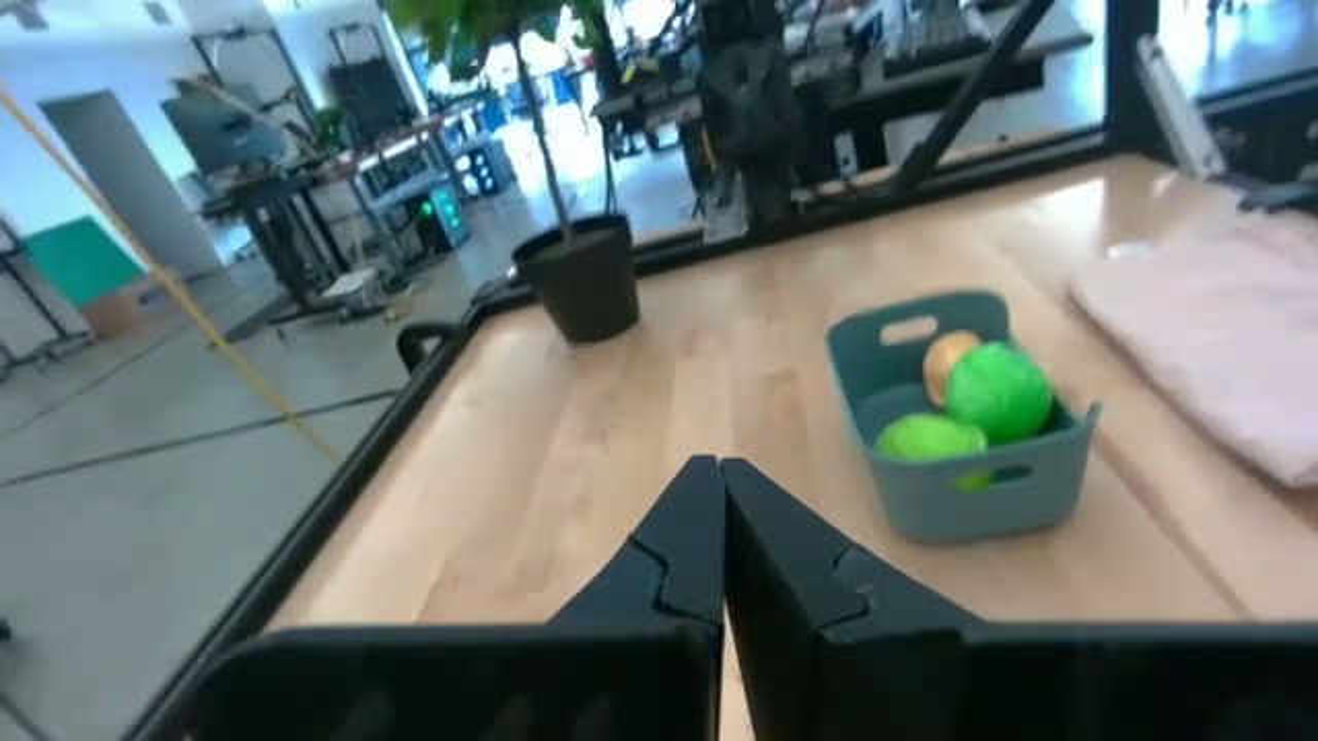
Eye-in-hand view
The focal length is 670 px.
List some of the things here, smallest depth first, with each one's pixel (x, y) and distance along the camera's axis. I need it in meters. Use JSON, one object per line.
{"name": "teal plastic basket", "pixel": [1036, 482], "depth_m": 0.299}
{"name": "green ball", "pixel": [913, 437], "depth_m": 0.320}
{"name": "green ball", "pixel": [997, 387], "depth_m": 0.327}
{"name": "pink cloth", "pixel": [1224, 326], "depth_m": 0.372}
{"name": "black plant pot", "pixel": [590, 291], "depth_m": 0.625}
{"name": "computer monitor", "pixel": [219, 136], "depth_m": 3.799}
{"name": "computer monitor", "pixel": [369, 91], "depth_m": 5.013}
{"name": "green board", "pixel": [77, 258], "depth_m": 5.269}
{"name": "cardboard box", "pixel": [120, 313], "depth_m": 5.465}

